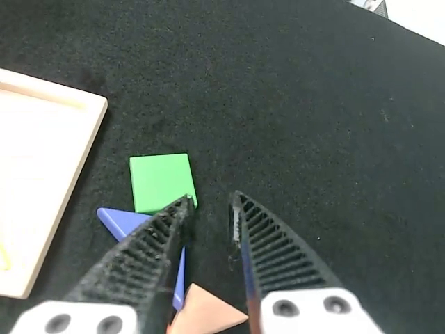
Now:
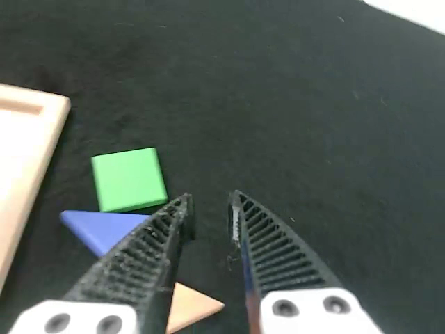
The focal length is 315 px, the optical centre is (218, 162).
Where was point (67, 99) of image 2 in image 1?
[104, 99]
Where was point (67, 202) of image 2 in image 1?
[104, 199]
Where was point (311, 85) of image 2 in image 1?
[341, 102]
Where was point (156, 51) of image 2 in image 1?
[192, 58]
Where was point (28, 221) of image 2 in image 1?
[65, 215]
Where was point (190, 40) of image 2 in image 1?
[225, 49]
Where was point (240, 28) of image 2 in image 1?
[274, 41]
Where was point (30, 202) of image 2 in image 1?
[68, 196]
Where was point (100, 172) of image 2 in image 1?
[135, 173]
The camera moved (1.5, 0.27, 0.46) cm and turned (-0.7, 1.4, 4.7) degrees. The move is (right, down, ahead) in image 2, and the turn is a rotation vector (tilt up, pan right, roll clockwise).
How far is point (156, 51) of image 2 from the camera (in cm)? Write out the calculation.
Same point in image 1: (192, 58)
Lens distortion: small
Corrected for the turn = (192, 58) rotated by (0.7, -1.4, -4.7) degrees = (175, 56)
Parallax in x = 175 - 156 = 19 px
Pixels from centre = 175 - 218 = -43 px
Depth = (focal length * move right - pixels from centre * move ahead) / parallax = (315 * 1.5 - (-43) * 0.46) / 19 = (472.5 - (-19.78)) / 19 = 492.28 / 19 = 25.9 cm
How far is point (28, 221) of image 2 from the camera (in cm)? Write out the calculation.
Same point in image 1: (65, 215)
Lens distortion: small
Corrected for the turn = (65, 215) rotated by (0.7, -1.4, -4.7) degrees = (61, 224)
Parallax in x = 61 - 28 = 33 px
Pixels from centre = 61 - 218 = -157 px
Depth = (focal length * move right - pixels from centre * move ahead) / parallax = (315 * 1.5 - (-157) * 0.46) / 33 = (472.5 - (-72.22)) / 33 = 544.72 / 33 = 16.5 cm
